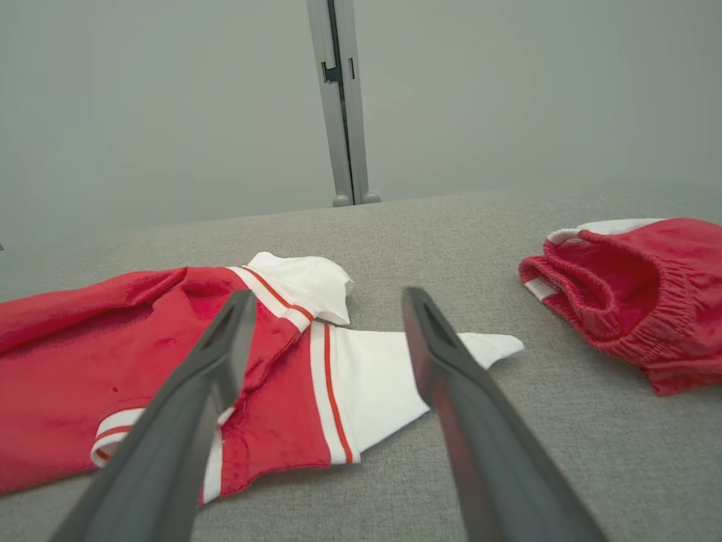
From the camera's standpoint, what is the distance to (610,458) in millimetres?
197

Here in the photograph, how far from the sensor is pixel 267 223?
44.9cm

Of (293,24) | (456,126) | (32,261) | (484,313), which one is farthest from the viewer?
(456,126)

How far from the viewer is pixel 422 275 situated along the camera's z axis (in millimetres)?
323

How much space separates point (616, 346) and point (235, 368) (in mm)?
213

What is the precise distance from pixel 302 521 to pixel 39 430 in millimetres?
181

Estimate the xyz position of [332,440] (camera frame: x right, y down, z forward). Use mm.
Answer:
(-15, 89, 194)

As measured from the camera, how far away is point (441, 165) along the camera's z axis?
0.784 metres

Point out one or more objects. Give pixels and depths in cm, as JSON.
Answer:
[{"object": "shirt", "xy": [60, 362], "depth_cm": 26.0}]

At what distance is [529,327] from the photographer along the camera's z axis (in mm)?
268

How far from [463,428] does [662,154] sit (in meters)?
0.923

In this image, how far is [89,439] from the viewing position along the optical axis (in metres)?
0.205

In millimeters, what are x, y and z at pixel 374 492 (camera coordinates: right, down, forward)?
(6, 112, 188)

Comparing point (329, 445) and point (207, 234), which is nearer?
point (329, 445)

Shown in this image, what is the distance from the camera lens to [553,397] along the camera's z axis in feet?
0.736

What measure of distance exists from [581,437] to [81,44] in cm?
94.8

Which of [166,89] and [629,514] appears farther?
[166,89]

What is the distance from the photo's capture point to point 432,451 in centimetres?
20.3
